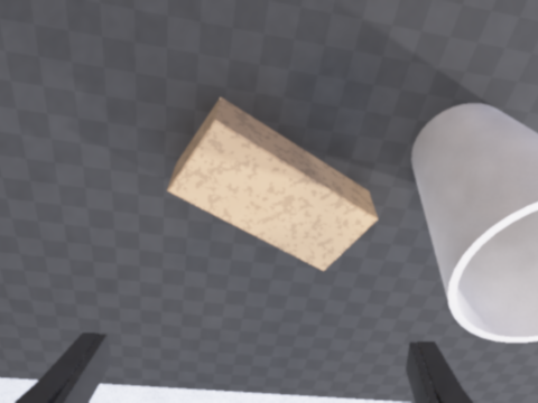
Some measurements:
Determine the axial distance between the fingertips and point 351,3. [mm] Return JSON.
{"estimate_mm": 116}

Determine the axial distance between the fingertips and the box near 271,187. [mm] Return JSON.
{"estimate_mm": 105}

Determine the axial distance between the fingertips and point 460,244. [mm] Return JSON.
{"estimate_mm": 46}

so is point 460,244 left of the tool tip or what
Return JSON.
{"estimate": false}

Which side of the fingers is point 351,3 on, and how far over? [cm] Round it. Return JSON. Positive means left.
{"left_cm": -3}

